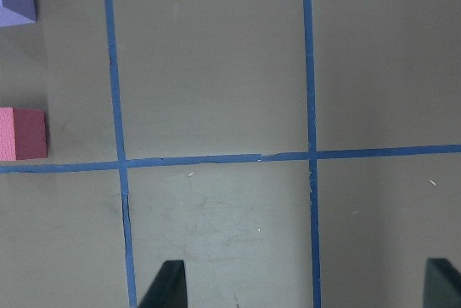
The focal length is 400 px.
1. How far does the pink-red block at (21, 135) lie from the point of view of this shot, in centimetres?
45.7
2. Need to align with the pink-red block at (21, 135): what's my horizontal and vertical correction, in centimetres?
31.3 left and 1.7 up
